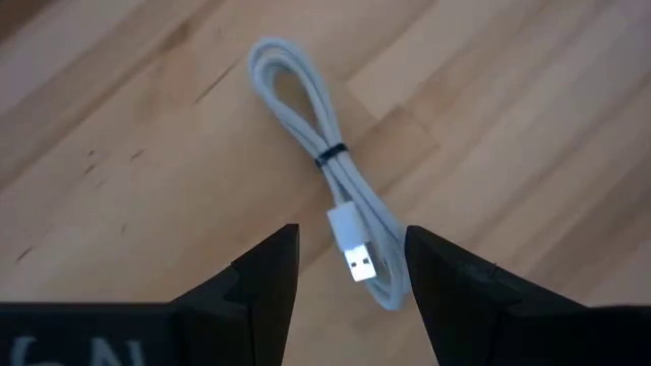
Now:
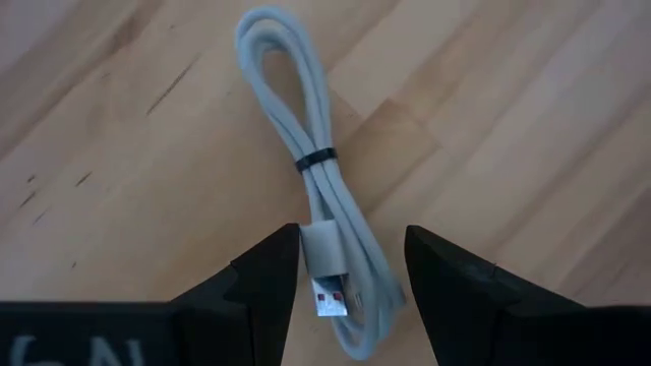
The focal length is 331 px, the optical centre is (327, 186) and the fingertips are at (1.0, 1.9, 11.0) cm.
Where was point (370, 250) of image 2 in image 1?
[388, 223]
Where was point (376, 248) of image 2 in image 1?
[393, 221]
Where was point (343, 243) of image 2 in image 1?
[363, 219]
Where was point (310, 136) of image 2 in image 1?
[323, 137]
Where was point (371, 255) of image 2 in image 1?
[390, 227]
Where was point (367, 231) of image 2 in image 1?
[383, 208]
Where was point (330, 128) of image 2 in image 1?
[339, 130]
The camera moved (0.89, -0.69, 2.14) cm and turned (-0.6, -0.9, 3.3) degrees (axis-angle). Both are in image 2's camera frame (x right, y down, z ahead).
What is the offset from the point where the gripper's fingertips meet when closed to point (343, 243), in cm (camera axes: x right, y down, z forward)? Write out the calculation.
In image 1: (363, 219)
Lens distortion: small
Corrected for the turn = (363, 219) rotated by (0.6, 0.9, -3.3) degrees = (370, 213)
Shift in y = 213 − 243 = -30 px
Pixels from centre = 213 − 186 = 27 px
Depth = (focal length × move down − pixels from centre × move ahead) ÷ shift = (331 × (-0.69) − 27 × 2.14) ÷ (-30) = (-228.39 − 57.78) ÷ (-30) = -286.17 ÷ (-30) = 9.5 cm
Right of the camera = (x − centre x) × depth ÷ focal length = (343 − 327) × 9.5 ÷ 331 = 0.5 cm
Down from the camera = (y − centre y) × depth ÷ focal length = (243 − 186) × 9.5 ÷ 331 = 1.6 cm
Offset = (right, down, depth) − fingertips = (0.5, 1.6, 9.5) − (1.0, 1.9, 11.0) = (-0.5, -0.3, -1.5) cm
Would closing now pinch that exact spot? yes
